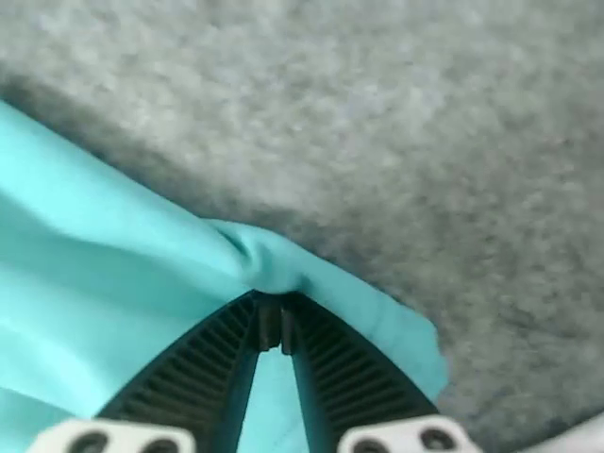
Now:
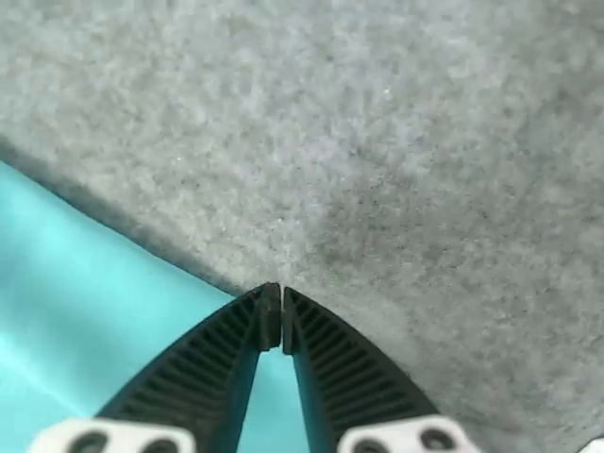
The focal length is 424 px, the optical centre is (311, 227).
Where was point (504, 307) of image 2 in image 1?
[568, 152]
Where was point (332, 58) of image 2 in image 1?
out of view
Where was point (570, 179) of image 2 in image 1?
out of view
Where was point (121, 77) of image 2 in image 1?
out of view
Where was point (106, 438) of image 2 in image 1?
on the gripper
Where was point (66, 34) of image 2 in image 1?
out of view
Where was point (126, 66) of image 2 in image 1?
out of view
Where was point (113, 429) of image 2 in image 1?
on the gripper
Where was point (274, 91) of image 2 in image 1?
out of view
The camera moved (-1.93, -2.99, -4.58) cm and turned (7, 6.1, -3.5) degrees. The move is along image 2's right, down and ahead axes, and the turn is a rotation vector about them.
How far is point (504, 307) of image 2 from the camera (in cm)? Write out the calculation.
Same point in image 1: (568, 152)
Lens distortion: small
Without the rotation = (568, 152) rotated by (-7, -6.1, 3.5) degrees = (510, 221)
Parallax in y = 221 − 307 = -86 px
Pixels from centre = 221 − 227 = -6 px
Depth = (focal length × move down − pixels from centre × move ahead) ÷ parallax = (424 × (-2.99) − (-6) × (-4.58)) ÷ (-86) = (-1267.76 − 27.48) ÷ (-86) = -1295.24 ÷ (-86) = 15.1 cm
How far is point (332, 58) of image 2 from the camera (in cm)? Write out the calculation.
Same point in image 1: out of view, so can't triangulate
Depth by eye ≈ 12.0 cm
